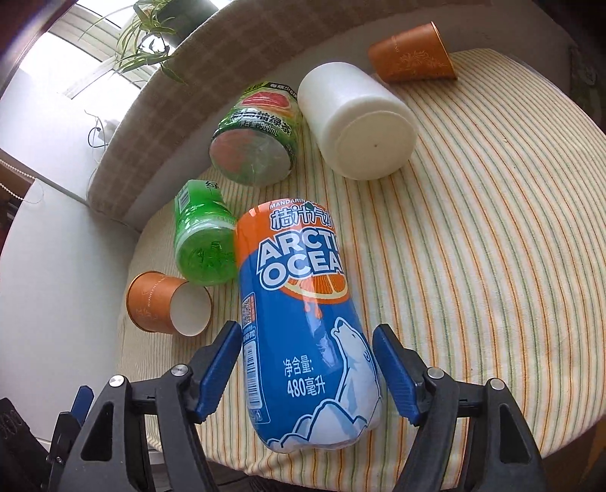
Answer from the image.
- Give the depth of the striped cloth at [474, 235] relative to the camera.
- Approximately 0.116 m
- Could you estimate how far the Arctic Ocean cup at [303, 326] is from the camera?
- Approximately 0.093 m
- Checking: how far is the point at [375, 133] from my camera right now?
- Approximately 0.124 m
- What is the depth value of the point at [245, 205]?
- Approximately 0.249 m
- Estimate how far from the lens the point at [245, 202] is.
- Approximately 0.251 m
